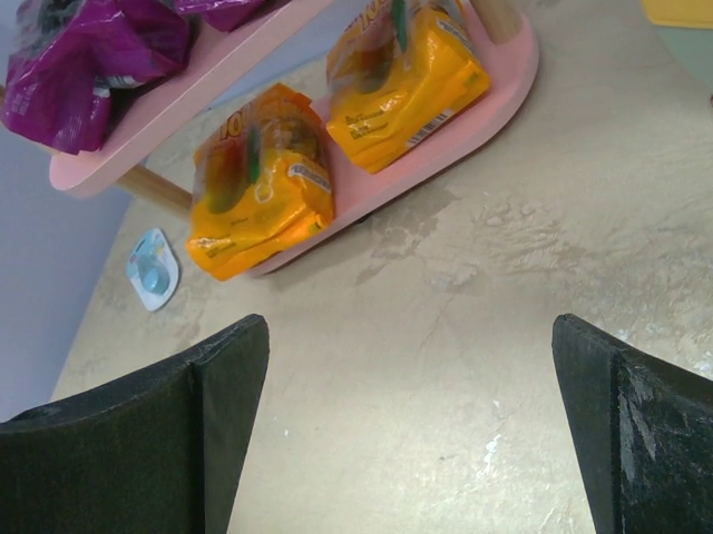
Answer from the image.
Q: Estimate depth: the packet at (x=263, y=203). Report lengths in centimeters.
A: around 43.6 cm
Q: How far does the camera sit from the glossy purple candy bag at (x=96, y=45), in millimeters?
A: around 295 mm
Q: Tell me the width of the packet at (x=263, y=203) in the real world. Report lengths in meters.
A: around 0.136 m
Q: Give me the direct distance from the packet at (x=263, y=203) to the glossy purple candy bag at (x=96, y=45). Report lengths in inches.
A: around 6.7 in
